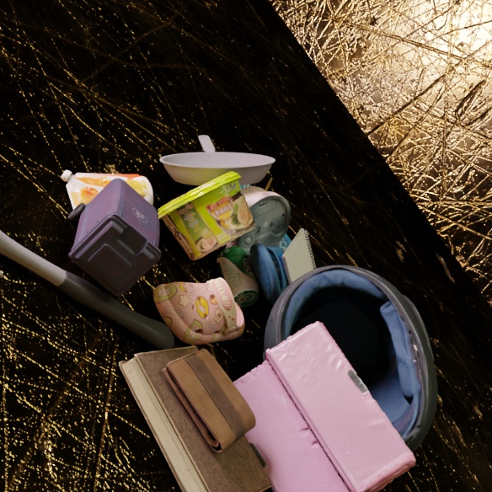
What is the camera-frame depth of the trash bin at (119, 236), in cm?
97.2
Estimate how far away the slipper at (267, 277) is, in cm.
129.9
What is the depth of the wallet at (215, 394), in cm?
94.1
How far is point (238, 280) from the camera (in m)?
1.242
